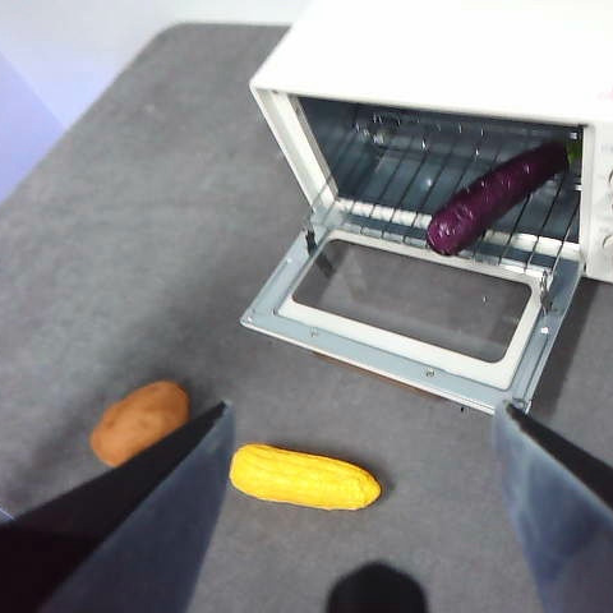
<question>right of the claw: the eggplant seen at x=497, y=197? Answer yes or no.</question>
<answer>Yes.</answer>
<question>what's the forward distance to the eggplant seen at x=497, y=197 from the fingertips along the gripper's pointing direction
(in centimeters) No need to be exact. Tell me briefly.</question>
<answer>About 36 centimetres.</answer>
